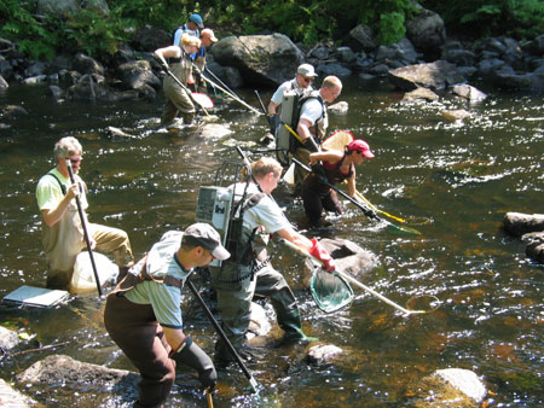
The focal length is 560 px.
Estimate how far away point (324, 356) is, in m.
5.539
